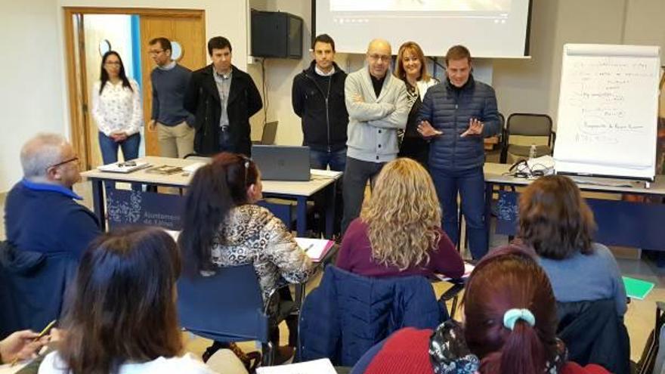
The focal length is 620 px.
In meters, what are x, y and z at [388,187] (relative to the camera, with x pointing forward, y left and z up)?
(2.23, -0.20, 0.00)

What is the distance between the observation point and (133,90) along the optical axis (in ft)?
17.4

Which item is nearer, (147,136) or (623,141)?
(623,141)

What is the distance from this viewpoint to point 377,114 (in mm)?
3836

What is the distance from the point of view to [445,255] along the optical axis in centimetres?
228

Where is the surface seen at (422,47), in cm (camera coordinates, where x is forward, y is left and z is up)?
(626, -92, 141)

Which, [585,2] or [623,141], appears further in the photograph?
[585,2]

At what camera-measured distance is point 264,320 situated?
2.29 m

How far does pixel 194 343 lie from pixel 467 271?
1.45 meters

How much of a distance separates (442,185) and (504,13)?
2.76m

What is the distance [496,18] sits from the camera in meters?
5.98

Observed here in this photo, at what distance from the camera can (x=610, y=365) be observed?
70.7 inches

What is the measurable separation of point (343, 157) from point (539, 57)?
3138mm

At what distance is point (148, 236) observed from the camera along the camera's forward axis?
1236 millimetres

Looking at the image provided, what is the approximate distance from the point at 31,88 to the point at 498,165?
4.78m

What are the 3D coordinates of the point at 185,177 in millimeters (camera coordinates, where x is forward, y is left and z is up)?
(3920, 934, 58)

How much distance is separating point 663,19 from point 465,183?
3.59m

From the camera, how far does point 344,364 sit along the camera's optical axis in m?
2.15

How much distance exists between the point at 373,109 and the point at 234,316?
75.6 inches

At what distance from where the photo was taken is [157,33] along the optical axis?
659 centimetres

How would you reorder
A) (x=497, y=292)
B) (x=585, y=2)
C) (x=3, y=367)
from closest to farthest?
(x=497, y=292) < (x=3, y=367) < (x=585, y=2)

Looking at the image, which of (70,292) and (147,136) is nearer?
(70,292)

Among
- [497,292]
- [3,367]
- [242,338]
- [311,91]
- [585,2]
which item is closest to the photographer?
[497,292]
